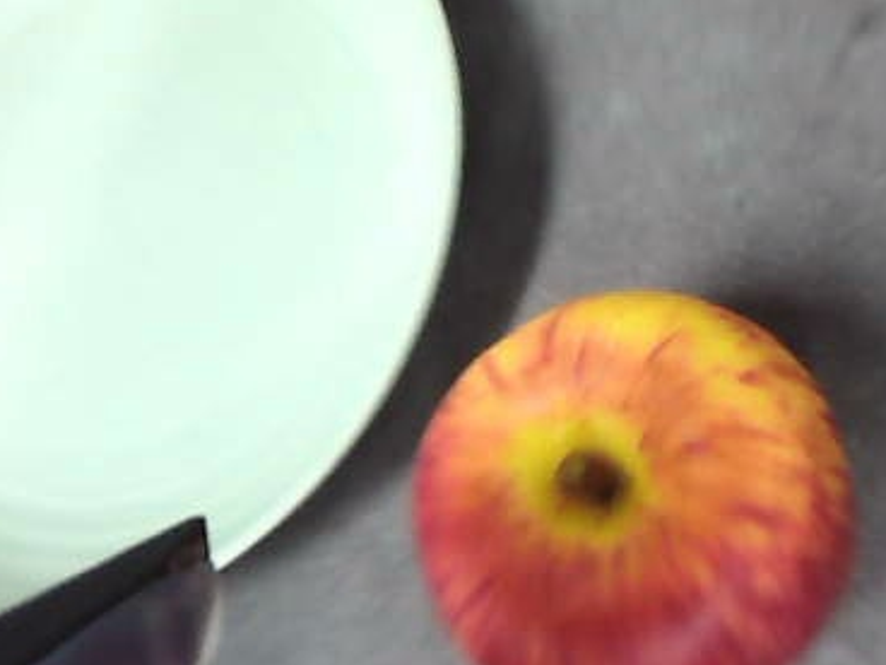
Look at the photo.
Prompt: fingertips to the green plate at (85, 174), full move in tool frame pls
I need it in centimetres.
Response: 12 to the left, then 1 up, then 15 forward

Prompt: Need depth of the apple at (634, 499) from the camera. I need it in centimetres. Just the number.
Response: 16

